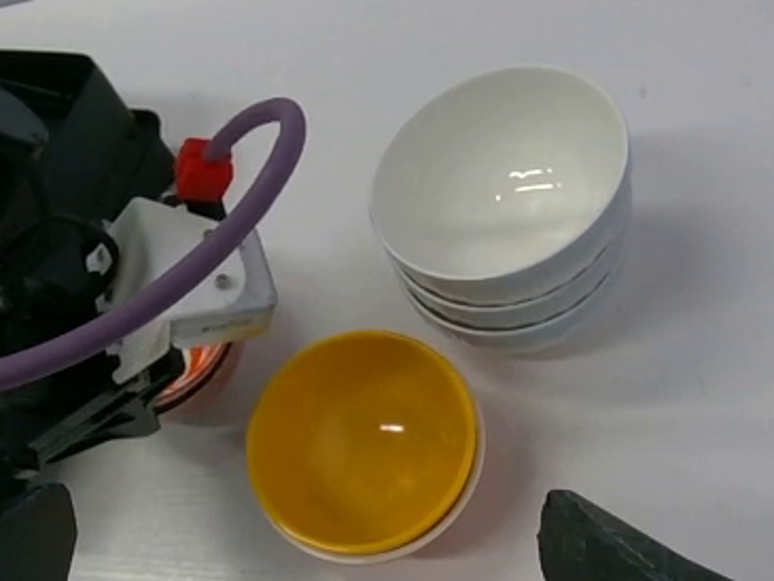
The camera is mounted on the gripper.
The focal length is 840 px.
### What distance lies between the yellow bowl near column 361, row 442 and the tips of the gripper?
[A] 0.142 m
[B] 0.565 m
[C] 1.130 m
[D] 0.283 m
D

